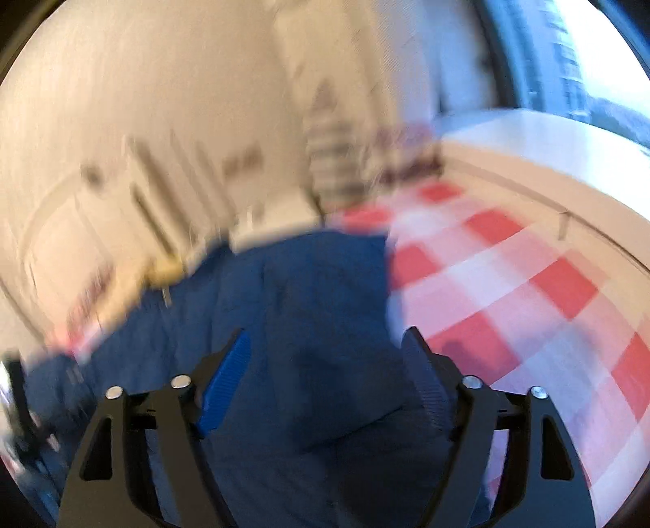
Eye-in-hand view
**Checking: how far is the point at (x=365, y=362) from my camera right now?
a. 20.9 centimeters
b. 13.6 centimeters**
b

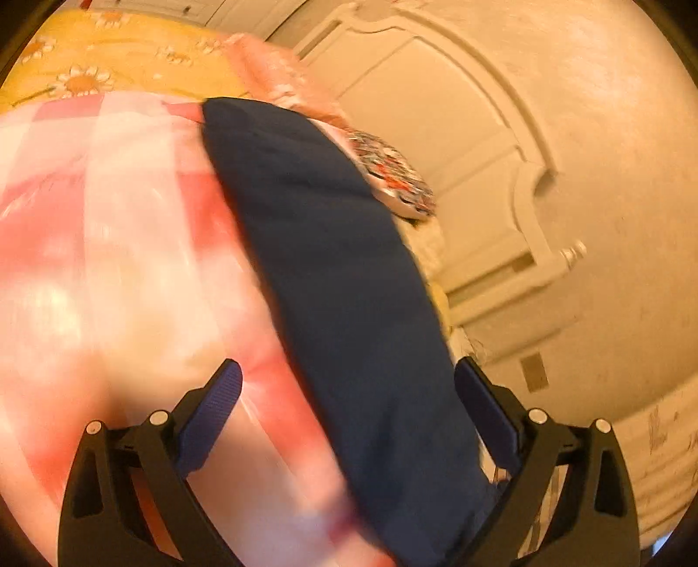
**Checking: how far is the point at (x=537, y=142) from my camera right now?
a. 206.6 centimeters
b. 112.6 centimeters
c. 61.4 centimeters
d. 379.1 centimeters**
c

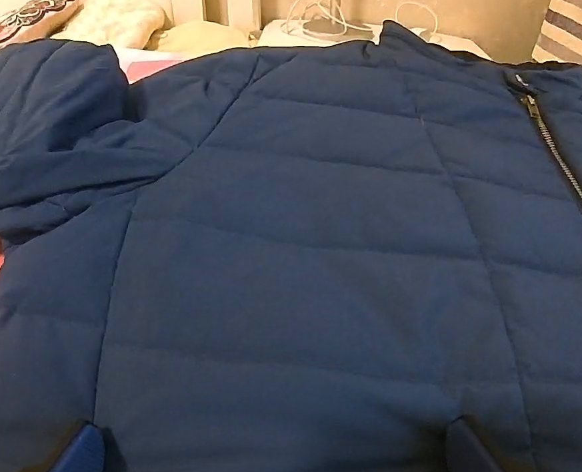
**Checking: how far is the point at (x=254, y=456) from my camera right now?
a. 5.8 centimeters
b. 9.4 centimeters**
b

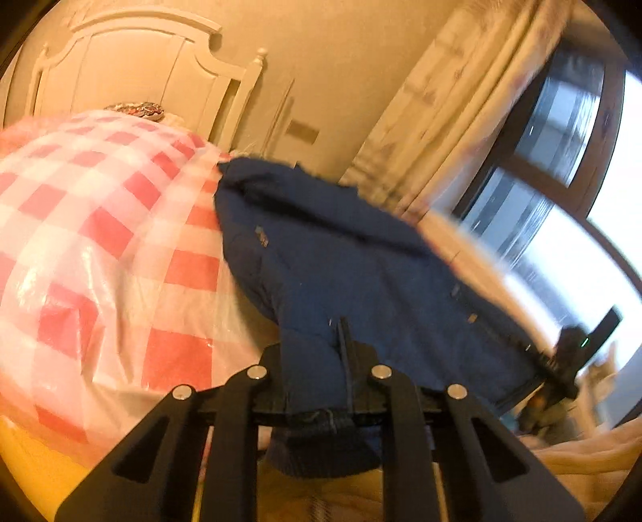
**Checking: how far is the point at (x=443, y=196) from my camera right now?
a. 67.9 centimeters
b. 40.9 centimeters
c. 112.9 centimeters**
c

